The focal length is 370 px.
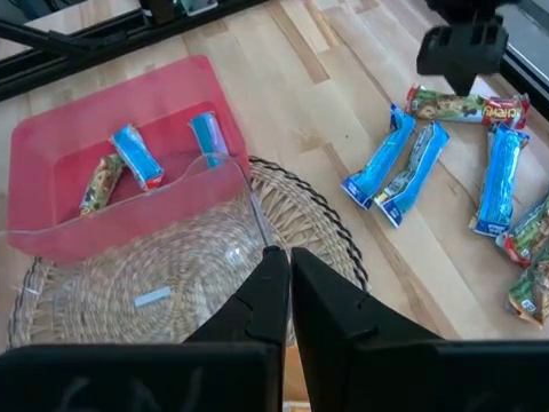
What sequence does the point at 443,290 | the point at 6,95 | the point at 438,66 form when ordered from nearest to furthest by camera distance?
the point at 438,66, the point at 443,290, the point at 6,95

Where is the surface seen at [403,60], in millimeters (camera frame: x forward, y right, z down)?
(495, 169, -193)

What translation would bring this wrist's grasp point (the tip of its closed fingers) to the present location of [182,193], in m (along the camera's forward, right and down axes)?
(0.257, -0.098, -0.030)

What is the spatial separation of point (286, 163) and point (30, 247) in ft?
0.927

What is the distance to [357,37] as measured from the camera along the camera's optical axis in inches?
20.74

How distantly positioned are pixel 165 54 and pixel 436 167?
1.382 ft

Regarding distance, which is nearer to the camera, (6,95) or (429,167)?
(429,167)

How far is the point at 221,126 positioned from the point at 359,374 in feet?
1.409

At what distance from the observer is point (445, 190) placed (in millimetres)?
401

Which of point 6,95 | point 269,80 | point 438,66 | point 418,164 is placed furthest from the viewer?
point 6,95

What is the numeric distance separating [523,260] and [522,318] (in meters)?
0.051

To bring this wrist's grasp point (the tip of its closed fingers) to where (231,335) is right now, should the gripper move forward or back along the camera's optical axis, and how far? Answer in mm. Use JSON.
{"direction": "back", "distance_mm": 50}

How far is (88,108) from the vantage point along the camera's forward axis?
1.517 ft

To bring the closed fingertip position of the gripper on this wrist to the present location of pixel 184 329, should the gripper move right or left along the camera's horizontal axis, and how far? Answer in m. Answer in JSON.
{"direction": "left", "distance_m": 0.094}

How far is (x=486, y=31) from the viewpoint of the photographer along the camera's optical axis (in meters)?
0.270

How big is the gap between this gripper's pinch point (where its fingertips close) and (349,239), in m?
0.285

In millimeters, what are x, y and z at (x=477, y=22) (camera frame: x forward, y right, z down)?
(276, 149, -135)

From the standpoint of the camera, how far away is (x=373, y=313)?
2.71 inches

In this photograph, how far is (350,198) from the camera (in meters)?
0.410

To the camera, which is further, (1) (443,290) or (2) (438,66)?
(1) (443,290)

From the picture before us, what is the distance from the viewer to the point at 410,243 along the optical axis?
379 mm

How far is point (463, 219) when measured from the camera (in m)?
0.384

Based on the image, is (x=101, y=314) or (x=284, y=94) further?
(x=284, y=94)

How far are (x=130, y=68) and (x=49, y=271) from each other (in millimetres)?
324

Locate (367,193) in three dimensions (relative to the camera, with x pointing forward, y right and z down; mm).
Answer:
(390, 96, -13)

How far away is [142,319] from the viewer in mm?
369

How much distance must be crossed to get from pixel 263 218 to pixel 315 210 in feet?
0.184
